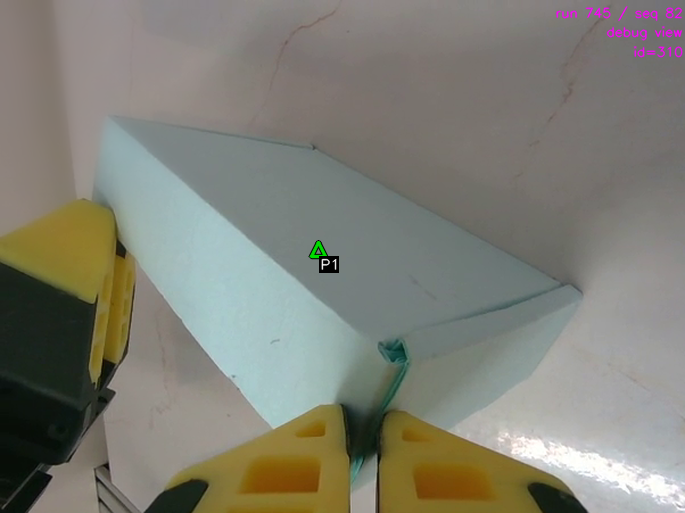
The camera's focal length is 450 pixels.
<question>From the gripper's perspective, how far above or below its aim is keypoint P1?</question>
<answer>2.6 cm up in the tool frame.</answer>
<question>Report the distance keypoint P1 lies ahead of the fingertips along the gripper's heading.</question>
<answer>Around 3.7 cm to go.</answer>
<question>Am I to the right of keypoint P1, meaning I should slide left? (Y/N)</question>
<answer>Y</answer>
